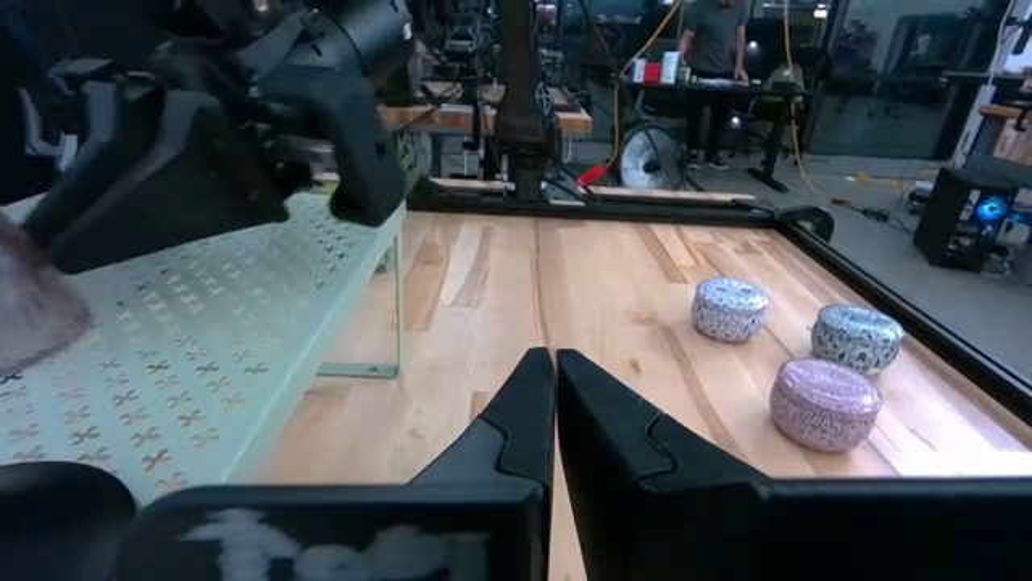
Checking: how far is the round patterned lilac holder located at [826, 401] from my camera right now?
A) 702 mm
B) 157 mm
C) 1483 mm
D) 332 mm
D)
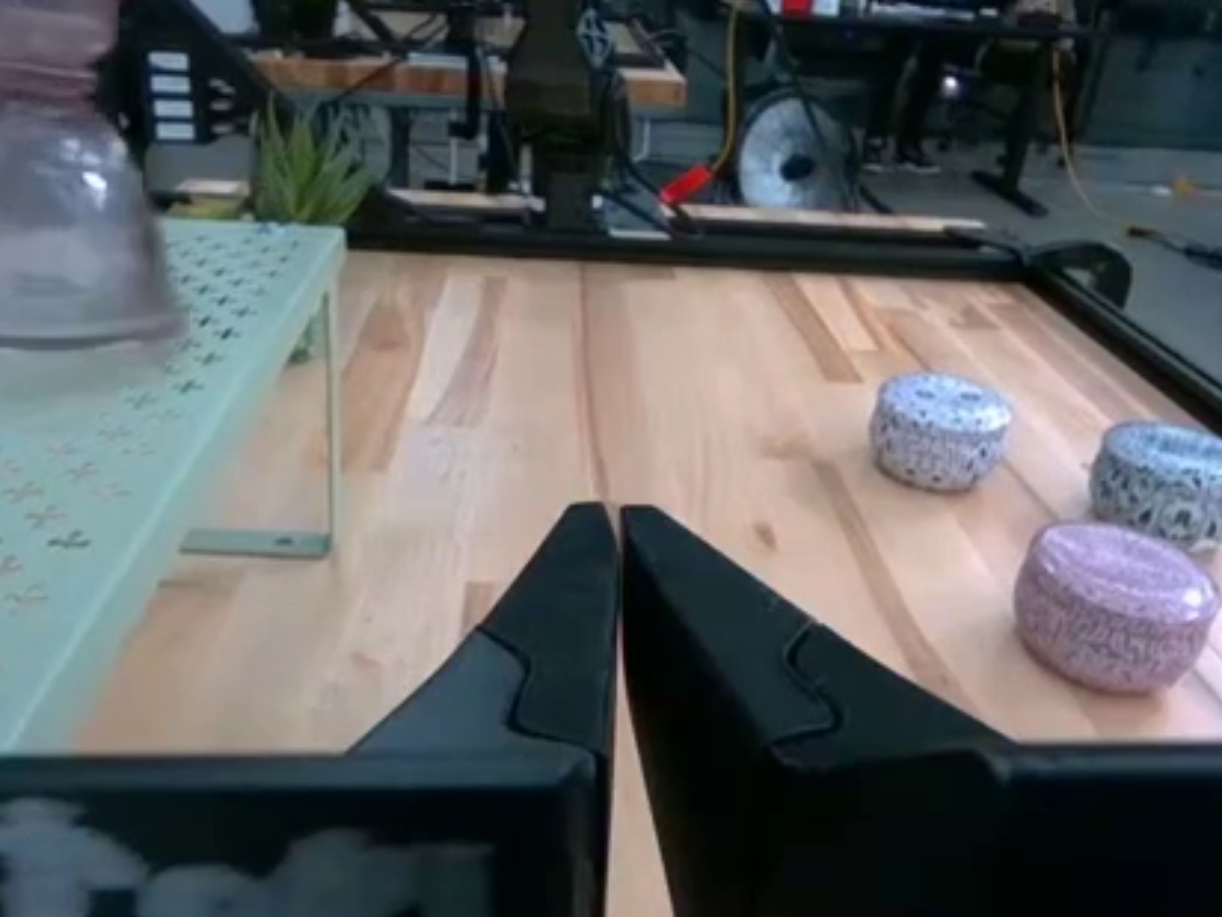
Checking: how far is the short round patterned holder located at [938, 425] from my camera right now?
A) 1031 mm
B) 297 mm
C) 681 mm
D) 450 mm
D)
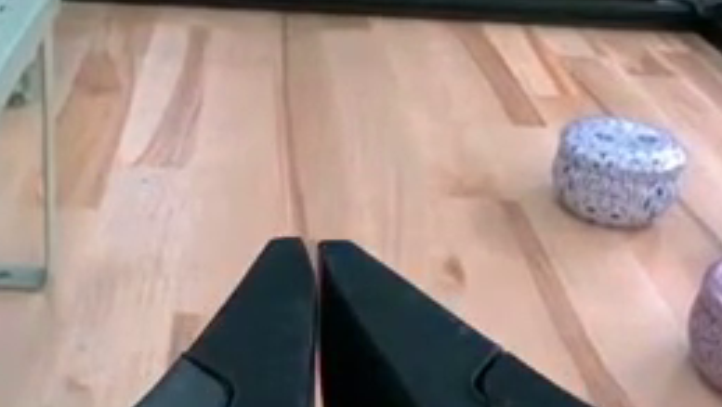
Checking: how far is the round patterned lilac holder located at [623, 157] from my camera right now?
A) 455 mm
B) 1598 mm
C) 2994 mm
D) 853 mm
A)
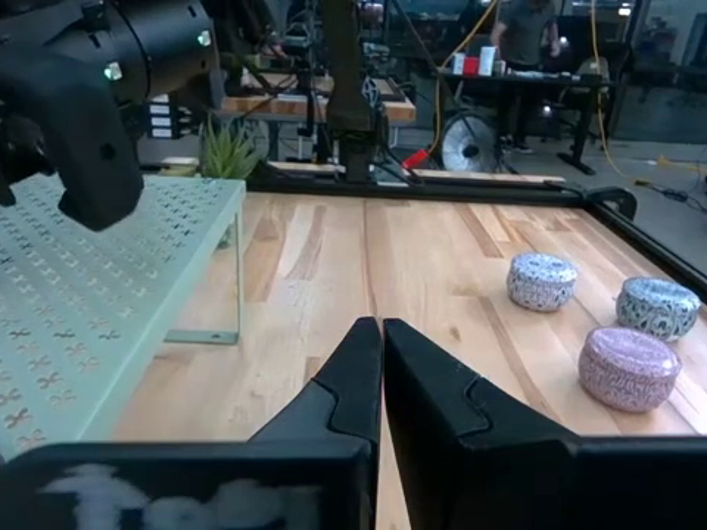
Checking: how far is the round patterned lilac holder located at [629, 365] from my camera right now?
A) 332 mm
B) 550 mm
A)
